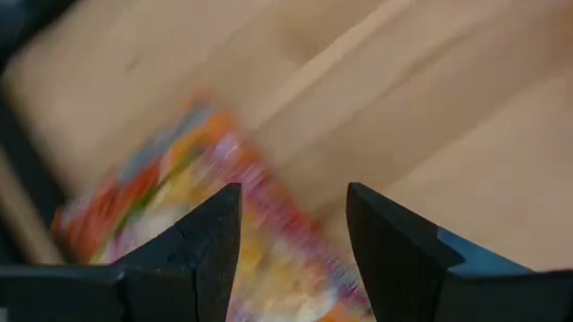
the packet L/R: right
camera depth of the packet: 0.184 m
